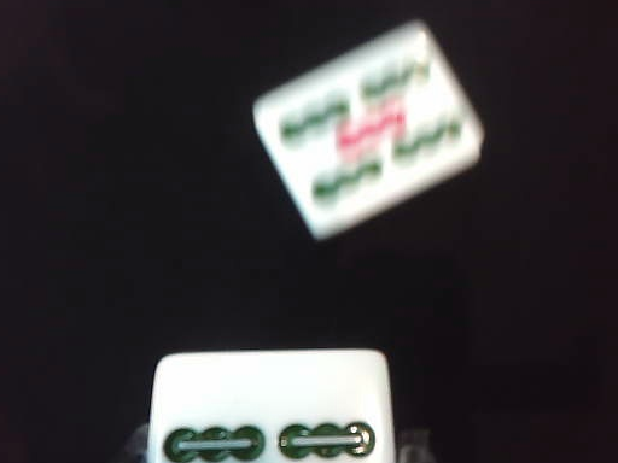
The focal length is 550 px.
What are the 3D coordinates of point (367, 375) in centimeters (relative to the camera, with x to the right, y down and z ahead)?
(1.1, 2.6, 9.8)

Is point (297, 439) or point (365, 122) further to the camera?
point (365, 122)

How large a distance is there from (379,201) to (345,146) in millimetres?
15

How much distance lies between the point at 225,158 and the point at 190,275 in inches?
1.27

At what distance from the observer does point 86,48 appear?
148 millimetres

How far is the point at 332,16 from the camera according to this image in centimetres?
14.8

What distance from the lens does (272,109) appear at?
0.417 feet

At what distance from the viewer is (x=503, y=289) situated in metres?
0.145

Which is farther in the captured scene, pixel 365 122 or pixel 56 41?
pixel 56 41

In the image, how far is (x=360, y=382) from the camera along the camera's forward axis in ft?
0.321

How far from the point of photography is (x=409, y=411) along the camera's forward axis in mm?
144

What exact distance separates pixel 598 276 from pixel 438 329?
0.148ft

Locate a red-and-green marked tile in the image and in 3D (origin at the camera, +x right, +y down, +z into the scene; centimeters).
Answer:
[368,130], at (1.4, -2.3, 12.6)

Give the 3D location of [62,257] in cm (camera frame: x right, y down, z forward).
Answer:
(-6.4, 0.7, 14.6)

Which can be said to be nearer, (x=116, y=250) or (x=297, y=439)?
(x=297, y=439)

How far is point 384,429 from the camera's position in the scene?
96mm

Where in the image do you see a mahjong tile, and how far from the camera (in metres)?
(269, 433), 0.094 metres

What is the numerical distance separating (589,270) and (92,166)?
135 millimetres

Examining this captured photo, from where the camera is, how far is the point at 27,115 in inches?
5.79
